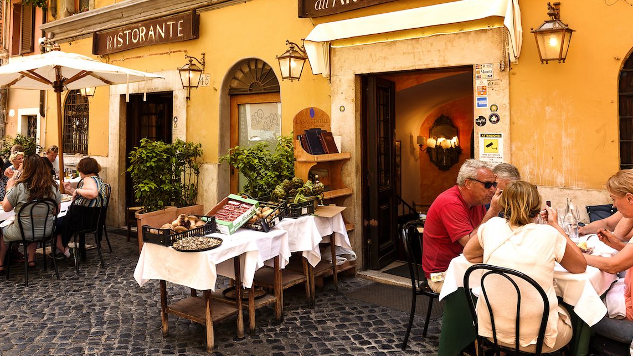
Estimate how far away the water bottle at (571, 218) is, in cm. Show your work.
Edge pixels: (570, 198), (570, 239)
Actual size ≈ 31.0 cm
Size in pixels = 239 - 198 = 41 px
Focal length ≈ 470 px
Depth = focal length × actual size / size in pixels = 470 × 31.0 / 41 = 355.4 cm
